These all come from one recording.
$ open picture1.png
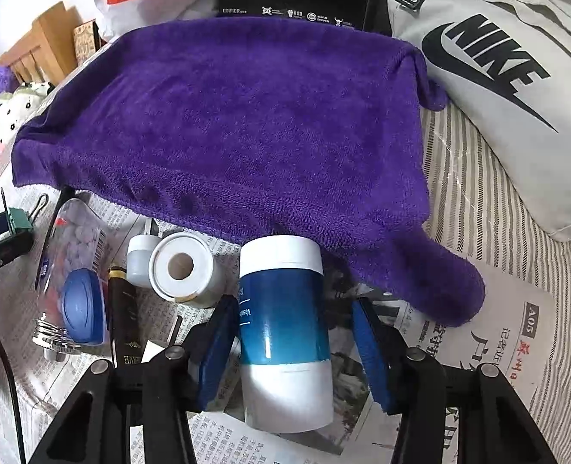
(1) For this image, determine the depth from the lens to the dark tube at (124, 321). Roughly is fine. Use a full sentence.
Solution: The range from the camera to the dark tube at (124, 321) is 4 inches.
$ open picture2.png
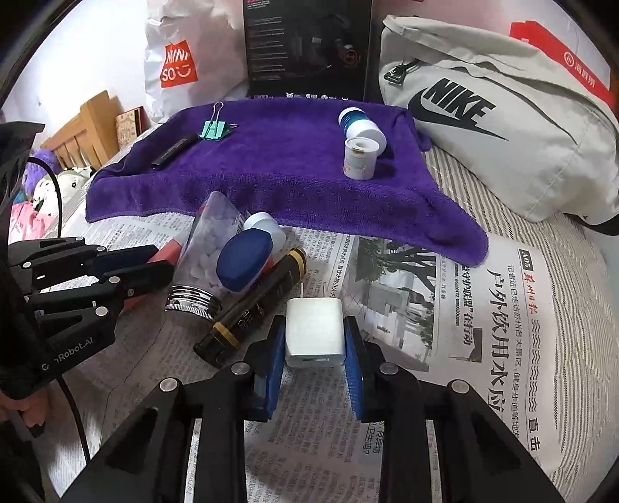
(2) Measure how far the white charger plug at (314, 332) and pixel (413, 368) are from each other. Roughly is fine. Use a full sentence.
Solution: The 3D distance between the white charger plug at (314, 332) and pixel (413, 368) comes to 2 inches.
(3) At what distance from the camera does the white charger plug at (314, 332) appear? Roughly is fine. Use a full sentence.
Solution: From the viewpoint of this photo, the white charger plug at (314, 332) is 4 inches away.
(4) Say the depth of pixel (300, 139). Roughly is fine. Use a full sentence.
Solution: Seen from the camera, pixel (300, 139) lies at a depth of 10 inches.
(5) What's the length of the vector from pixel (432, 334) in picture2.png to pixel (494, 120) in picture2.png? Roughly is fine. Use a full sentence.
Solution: In the real scene, pixel (432, 334) in picture2.png and pixel (494, 120) in picture2.png are separated by 9 inches, point to point.
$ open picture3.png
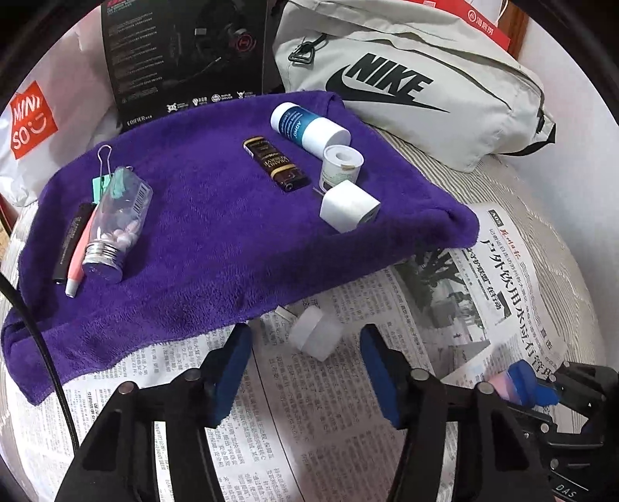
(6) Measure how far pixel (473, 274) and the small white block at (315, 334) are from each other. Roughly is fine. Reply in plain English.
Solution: Straight-line distance, pixel (473, 274) to the small white block at (315, 334): 6 inches.
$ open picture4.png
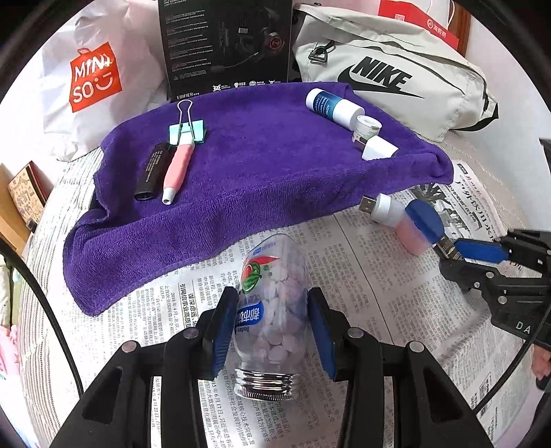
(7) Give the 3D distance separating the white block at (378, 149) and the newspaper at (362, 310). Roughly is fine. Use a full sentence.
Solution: Taking depth into account, the white block at (378, 149) and the newspaper at (362, 310) are 6 inches apart.
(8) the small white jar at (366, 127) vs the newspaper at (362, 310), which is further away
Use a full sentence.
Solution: Comparing the small white jar at (366, 127) with the newspaper at (362, 310), the object at greater depth is the small white jar.
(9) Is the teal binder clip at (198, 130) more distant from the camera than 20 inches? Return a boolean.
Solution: false
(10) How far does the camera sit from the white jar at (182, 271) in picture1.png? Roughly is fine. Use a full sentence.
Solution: The white jar at (182, 271) in picture1.png lies at roughly 4 inches from the camera.
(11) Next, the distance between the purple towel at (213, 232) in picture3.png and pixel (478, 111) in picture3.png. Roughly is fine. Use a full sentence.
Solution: Measured point to point, the purple towel at (213, 232) in picture3.png and pixel (478, 111) in picture3.png are 11 inches apart.
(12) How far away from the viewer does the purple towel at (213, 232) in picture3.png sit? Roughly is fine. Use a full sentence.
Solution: The picture puts the purple towel at (213, 232) in picture3.png at a depth of 6 inches.
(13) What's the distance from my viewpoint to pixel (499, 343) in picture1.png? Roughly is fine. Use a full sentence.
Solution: The depth of pixel (499, 343) in picture1.png is 4 inches.
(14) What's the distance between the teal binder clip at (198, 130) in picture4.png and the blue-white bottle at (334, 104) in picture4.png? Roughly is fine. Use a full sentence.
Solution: The distance from the teal binder clip at (198, 130) in picture4.png to the blue-white bottle at (334, 104) in picture4.png is 6 inches.
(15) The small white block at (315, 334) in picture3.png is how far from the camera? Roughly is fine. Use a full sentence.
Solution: The estimated depth of the small white block at (315, 334) in picture3.png from the camera is 4 inches.
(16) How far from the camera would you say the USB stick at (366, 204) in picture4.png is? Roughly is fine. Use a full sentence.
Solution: The picture puts the USB stick at (366, 204) in picture4.png at a depth of 6 inches.
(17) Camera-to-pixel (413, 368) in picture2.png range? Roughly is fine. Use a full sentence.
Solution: The picture puts pixel (413, 368) in picture2.png at a depth of 4 inches.
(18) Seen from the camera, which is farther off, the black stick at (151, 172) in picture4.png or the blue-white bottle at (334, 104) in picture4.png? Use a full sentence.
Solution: Out of the black stick at (151, 172) in picture4.png and the blue-white bottle at (334, 104) in picture4.png, the one further from the camera is the blue-white bottle.
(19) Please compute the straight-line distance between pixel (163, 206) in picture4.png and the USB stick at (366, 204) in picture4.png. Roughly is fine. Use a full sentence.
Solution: The distance separating pixel (163, 206) in picture4.png and the USB stick at (366, 204) in picture4.png is roughly 7 inches.
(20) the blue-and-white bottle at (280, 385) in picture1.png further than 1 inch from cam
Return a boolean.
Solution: true
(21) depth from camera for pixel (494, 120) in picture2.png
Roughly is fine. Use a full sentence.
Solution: Pixel (494, 120) in picture2.png has a depth from the camera of 6 inches.
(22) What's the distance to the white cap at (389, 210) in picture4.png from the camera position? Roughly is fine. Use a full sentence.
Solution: The camera sees the white cap at (389, 210) in picture4.png at a depth of 5 inches.
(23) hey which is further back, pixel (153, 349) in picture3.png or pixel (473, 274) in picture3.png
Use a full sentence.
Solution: Depth comparison of pixel (153, 349) in picture3.png and pixel (473, 274) in picture3.png: the farther is pixel (473, 274) in picture3.png.
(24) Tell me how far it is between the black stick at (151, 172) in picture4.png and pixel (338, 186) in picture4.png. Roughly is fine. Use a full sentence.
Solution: As the crow flies, the black stick at (151, 172) in picture4.png to pixel (338, 186) in picture4.png is 6 inches.
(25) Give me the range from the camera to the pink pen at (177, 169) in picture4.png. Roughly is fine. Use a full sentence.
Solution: As far as I can tell, the pink pen at (177, 169) in picture4.png is 7 inches from the camera.
